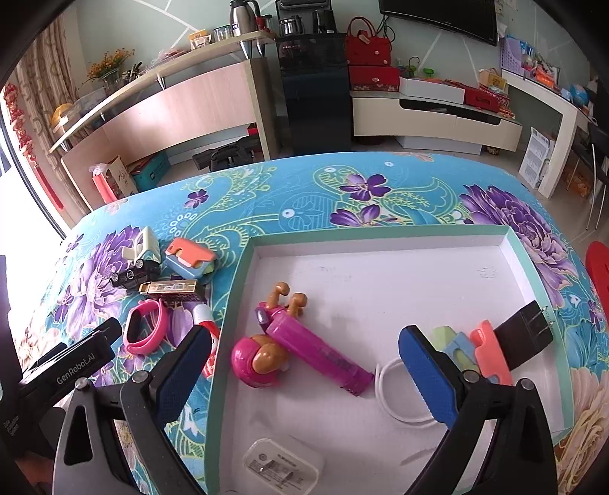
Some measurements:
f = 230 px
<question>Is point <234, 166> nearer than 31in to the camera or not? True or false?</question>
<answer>false</answer>
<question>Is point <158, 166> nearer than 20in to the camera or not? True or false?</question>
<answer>false</answer>
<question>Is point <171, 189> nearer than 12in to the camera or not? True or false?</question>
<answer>false</answer>
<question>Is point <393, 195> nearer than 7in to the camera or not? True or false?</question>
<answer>false</answer>
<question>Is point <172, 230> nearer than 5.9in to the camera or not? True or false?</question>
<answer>false</answer>
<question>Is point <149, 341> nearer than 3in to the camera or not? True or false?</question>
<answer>false</answer>
